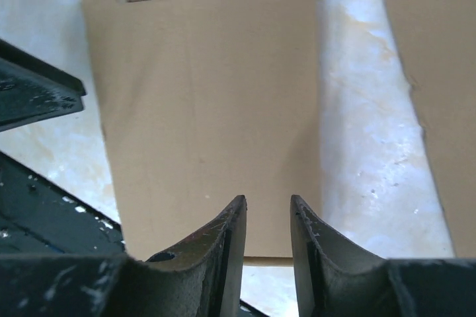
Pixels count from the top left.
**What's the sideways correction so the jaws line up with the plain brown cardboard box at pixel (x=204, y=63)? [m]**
0.047 meters to the left

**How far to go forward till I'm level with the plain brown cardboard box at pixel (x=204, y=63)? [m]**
around 0.105 meters

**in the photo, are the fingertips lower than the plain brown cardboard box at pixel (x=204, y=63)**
yes

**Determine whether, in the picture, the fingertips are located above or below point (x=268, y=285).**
above

